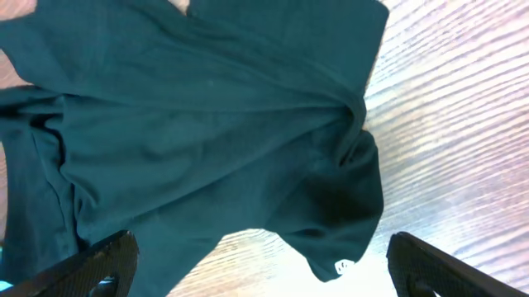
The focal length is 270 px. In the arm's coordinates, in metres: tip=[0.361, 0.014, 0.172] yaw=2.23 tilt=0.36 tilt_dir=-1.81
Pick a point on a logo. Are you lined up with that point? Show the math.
Logo: pixel (343, 266)
Where the gripper would land: (303, 159)
Offset right in the picture ~ 0.041 m
Offset up in the picture ~ -0.100 m
Picture right, in the arm's axes = (cos(yaw), sin(yaw)) = (cos(2.23), sin(2.23)) = (-0.612, 0.790)
Picture up, in the arm's axes = (-sin(yaw), cos(yaw)) = (-0.790, -0.612)
Move = offset right * picture right + offset up * picture up = 0.041 * (-0.612, 0.790) + (-0.100) * (-0.790, -0.612) = (0.054, 0.094) m
Goal = tip + move = (0.361, 0.014) + (0.054, 0.094) = (0.415, 0.108) m
Distance to move = sqrt(0.054**2 + 0.094**2) = 0.108 m
Lined up (within 0.02 m)? 0.108 >= 0.02, so no
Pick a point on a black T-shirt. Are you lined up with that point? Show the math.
Black T-shirt: pixel (207, 107)
Where the gripper would land: (303, 159)
Offset right in the picture ~ -0.098 m
Offset up in the picture ~ 0.048 m
Picture right, in the arm's axes = (cos(yaw), sin(yaw)) = (cos(2.23), sin(2.23)) = (-0.612, 0.790)
Picture up, in the arm's axes = (-sin(yaw), cos(yaw)) = (-0.790, -0.612)
Move = offset right * picture right + offset up * picture up = -0.098 * (-0.612, 0.790) + 0.048 * (-0.790, -0.612) = (0.022, -0.107) m
Goal = tip + move = (0.361, 0.014) + (0.022, -0.107) = (0.383, -0.093) m
Distance to move = sqrt(0.022**2 + (-0.107)**2) = 0.109 m
Lined up (within 0.02 m)? 0.109 >= 0.02, so no
